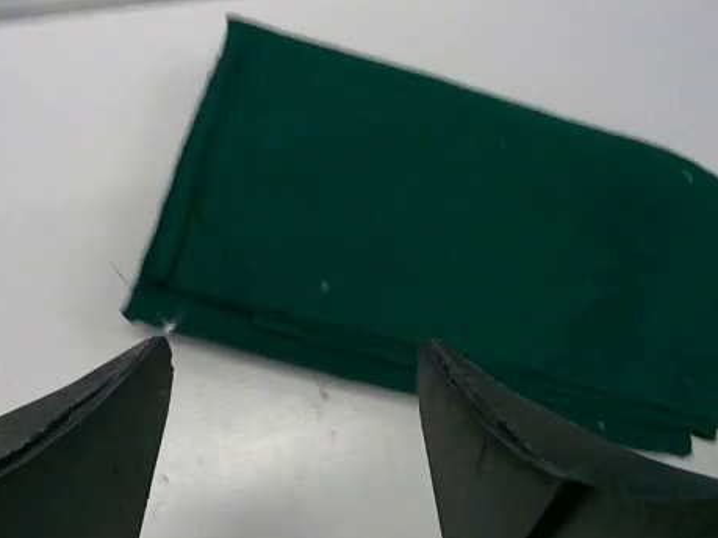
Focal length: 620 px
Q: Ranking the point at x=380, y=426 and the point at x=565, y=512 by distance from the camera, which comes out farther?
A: point at x=380, y=426
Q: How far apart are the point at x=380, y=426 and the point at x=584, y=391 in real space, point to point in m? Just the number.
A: 0.110
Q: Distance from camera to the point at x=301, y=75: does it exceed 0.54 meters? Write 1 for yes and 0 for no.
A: 0
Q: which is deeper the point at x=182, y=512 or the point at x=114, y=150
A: point at x=114, y=150
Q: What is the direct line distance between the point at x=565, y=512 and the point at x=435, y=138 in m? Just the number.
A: 0.314
